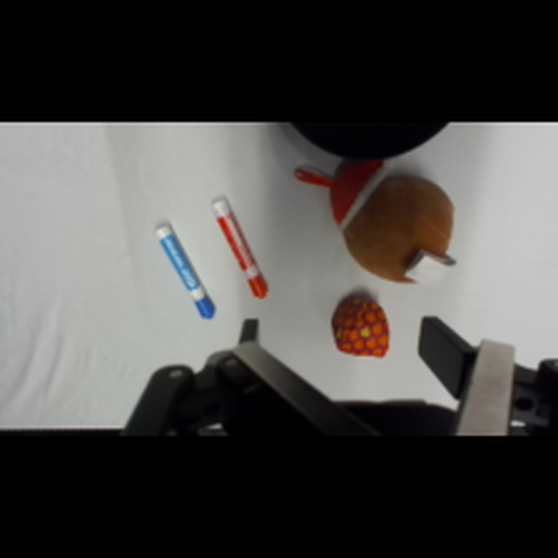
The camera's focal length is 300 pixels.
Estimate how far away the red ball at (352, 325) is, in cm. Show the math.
Actual span ~ 6.0 cm
Edges: (332, 325), (387, 325)
Span in the image = 387 - 332 = 55 px
Depth = focal length * actual span / span in the image = 300 * 6.0 / 55 = 32.7 cm
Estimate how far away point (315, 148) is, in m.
0.314
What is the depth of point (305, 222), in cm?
34.2
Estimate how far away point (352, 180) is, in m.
0.293
